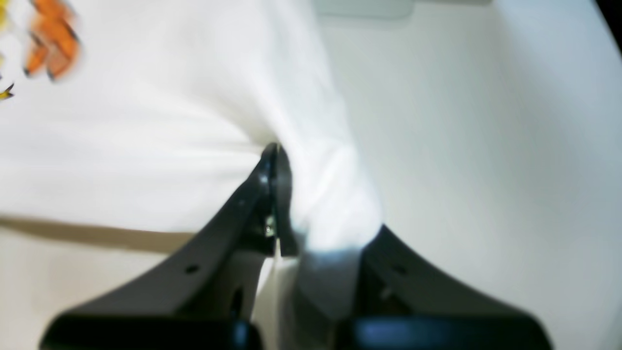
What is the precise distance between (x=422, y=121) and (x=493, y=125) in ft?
0.27

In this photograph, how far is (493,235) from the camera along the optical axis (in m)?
0.26

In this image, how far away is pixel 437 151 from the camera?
28.9 cm

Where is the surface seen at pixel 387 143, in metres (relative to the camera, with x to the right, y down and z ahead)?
(0.082, -0.034, 0.289)

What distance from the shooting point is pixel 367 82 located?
306 mm

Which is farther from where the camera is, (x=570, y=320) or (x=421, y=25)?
(x=421, y=25)

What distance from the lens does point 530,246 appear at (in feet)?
0.85

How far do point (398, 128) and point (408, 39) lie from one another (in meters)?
0.12

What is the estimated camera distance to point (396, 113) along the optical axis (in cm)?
29.8

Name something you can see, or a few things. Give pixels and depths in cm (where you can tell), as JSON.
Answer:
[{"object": "t-shirt", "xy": [171, 121]}, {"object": "white tabletop", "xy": [461, 146], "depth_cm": 29.1}]

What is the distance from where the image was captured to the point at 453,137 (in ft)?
0.96

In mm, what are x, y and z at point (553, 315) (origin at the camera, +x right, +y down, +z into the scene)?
(218, 126, 236)

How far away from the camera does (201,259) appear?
2.54 inches

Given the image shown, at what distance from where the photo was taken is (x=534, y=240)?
10.25 inches

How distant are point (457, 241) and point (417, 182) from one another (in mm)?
69

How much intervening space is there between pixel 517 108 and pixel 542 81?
51 mm
